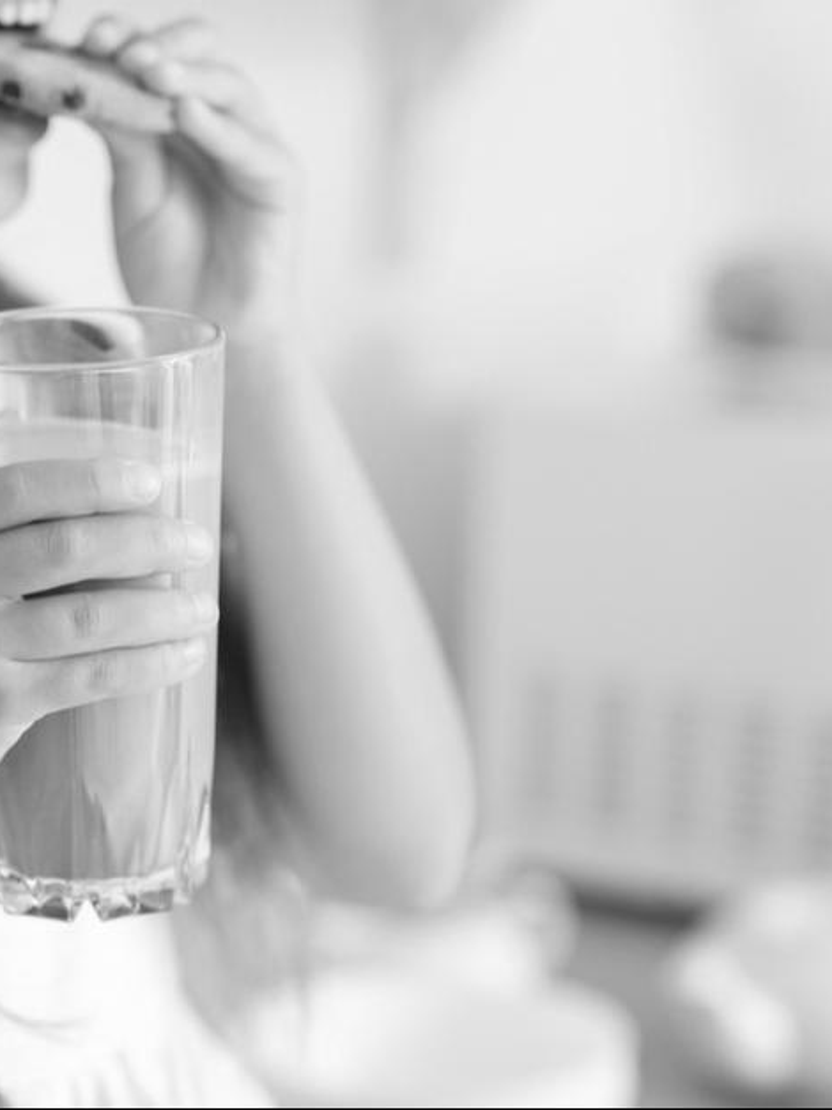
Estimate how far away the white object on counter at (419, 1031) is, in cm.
133.2
